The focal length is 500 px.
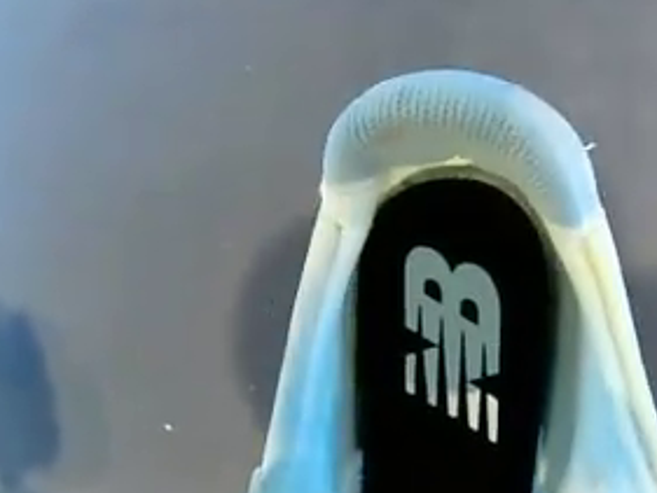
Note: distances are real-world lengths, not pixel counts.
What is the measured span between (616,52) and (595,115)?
34mm

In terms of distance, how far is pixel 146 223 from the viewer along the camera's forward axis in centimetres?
23.0

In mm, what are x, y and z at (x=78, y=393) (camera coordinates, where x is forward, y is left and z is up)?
(235, 140, -67)

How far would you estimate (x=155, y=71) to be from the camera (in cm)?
24.2

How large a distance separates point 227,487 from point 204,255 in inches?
4.00

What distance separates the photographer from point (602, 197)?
169 millimetres

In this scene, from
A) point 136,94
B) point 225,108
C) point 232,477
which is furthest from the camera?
point 136,94

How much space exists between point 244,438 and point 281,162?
0.12 m

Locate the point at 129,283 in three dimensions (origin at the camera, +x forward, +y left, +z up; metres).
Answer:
(0.229, 0.098, -0.013)

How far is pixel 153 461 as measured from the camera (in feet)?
0.71

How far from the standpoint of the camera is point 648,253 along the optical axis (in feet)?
0.53

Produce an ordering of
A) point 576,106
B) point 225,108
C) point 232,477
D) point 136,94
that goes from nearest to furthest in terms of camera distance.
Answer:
1. point 576,106
2. point 232,477
3. point 225,108
4. point 136,94

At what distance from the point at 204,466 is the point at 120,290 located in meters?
0.09

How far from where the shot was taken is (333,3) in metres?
0.22

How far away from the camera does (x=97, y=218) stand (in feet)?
0.79

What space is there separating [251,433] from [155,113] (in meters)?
0.16

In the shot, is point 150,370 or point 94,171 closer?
point 150,370

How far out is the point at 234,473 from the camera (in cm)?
20.1

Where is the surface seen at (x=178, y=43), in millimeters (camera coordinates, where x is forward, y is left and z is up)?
(240, 85, 108)

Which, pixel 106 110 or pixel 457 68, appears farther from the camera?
pixel 106 110

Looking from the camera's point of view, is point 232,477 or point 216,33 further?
point 216,33

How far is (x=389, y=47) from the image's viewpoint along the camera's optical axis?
0.668 ft

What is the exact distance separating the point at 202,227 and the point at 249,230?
2.4 centimetres
